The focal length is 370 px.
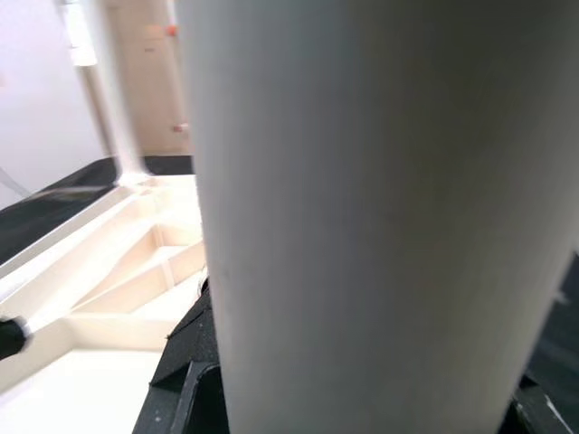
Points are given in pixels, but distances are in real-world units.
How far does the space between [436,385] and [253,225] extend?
1.34 inches

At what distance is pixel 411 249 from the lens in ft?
0.135

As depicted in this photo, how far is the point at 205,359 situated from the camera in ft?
0.208

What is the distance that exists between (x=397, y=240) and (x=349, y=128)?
0.044ft

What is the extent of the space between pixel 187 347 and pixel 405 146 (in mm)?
52

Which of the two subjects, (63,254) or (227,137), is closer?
(227,137)

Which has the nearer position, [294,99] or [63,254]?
[294,99]

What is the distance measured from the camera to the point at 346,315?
0.151ft

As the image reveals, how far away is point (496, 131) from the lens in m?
0.036

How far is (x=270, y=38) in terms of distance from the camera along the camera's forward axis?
1.42 inches

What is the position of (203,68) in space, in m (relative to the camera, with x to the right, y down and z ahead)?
(-0.010, -0.017, 0.042)

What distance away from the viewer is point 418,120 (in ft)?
0.118

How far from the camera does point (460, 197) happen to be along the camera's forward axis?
0.039 meters

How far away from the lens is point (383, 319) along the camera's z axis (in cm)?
4.6

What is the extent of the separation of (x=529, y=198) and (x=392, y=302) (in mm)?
19

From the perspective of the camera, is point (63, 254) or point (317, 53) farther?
point (63, 254)

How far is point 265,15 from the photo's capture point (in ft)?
0.117

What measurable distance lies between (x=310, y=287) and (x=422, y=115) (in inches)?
0.92

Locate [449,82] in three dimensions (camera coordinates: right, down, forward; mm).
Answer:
(15, -12, 34)

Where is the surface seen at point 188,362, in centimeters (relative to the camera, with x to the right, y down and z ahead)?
(-1.7, 2.5, 6.3)
